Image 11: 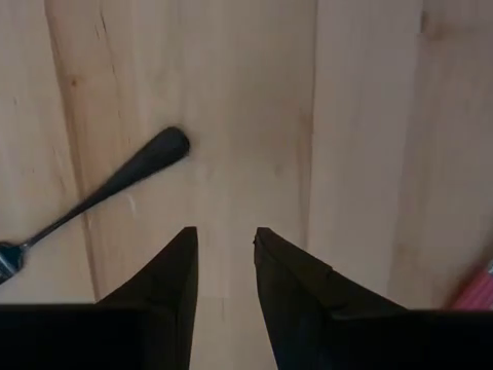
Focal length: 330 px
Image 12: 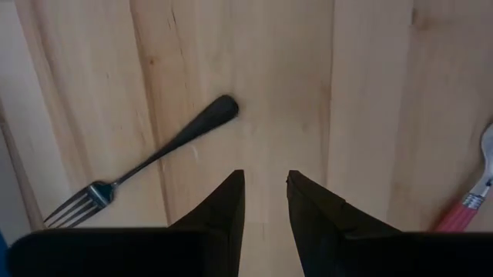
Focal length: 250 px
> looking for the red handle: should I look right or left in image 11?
right
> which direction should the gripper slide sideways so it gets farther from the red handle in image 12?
left
